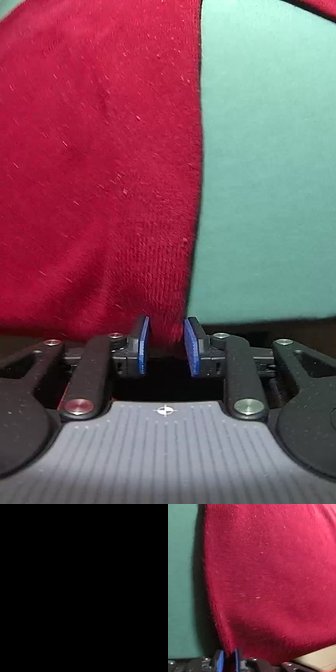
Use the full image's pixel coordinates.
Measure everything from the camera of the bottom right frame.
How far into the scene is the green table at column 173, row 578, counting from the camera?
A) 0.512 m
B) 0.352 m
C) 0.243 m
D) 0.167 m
D
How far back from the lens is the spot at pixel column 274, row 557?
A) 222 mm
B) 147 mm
A
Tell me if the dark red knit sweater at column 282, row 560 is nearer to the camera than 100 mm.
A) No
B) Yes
A
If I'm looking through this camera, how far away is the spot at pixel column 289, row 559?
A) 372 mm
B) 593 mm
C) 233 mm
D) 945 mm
C
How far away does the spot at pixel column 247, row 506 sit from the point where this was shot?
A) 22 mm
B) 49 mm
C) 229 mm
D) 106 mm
C
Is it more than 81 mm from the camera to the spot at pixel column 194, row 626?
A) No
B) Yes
B
